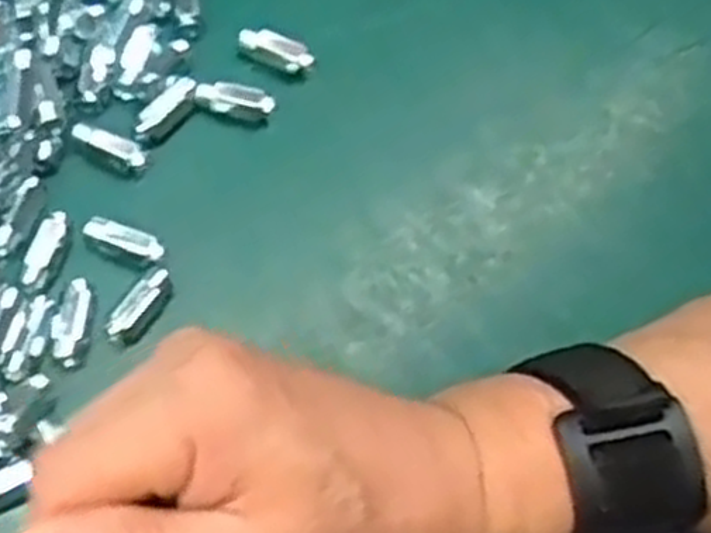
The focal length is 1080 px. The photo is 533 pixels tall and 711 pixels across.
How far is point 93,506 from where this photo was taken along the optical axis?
0.259 m

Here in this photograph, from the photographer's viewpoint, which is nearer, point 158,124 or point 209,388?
point 209,388

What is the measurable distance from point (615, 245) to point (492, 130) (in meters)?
0.058

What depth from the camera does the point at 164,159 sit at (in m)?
0.373

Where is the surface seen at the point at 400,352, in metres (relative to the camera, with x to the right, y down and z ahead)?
(0.014, 0.028, 0.362)

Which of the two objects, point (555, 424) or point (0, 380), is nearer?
point (555, 424)

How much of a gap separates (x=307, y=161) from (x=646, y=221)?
119mm

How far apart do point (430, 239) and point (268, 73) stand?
84mm

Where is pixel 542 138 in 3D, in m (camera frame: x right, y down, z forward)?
(0.065, -0.045, 0.399)

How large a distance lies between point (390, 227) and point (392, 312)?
0.032 m

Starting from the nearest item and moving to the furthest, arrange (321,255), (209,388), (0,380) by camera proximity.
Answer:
1. (209,388)
2. (0,380)
3. (321,255)

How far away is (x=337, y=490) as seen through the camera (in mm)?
266

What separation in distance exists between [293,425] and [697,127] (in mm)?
224

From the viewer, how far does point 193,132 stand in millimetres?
379

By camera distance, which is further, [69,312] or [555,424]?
[69,312]

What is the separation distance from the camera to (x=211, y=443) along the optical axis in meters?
0.261

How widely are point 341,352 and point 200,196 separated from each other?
7.3cm

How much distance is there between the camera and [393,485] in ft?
0.906

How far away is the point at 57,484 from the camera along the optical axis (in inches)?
10.33

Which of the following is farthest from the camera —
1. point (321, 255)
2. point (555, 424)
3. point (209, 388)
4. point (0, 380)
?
point (321, 255)

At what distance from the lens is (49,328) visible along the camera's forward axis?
1.119 ft

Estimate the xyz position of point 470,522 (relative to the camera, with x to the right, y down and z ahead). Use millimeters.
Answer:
(29, 66, 285)

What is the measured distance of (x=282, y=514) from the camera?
263 mm
